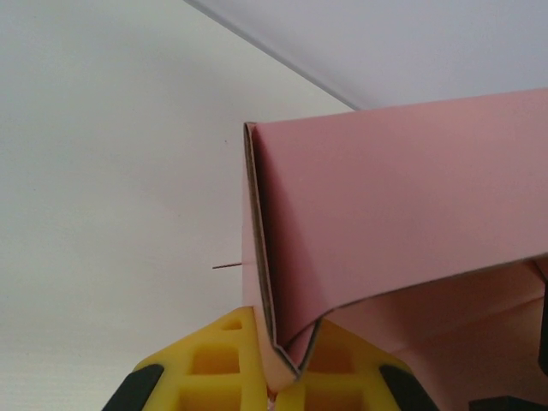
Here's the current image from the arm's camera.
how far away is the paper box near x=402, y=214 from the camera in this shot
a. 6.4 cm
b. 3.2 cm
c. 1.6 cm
a
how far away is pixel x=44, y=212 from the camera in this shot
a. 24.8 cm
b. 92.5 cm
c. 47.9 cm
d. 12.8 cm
a
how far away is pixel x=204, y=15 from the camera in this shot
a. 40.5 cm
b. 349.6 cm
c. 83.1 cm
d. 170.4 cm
a
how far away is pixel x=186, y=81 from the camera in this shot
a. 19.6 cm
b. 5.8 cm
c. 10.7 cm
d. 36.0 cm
d
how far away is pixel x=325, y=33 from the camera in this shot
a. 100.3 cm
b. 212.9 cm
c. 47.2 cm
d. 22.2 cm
c
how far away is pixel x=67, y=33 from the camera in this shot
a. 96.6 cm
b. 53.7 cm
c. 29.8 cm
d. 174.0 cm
c
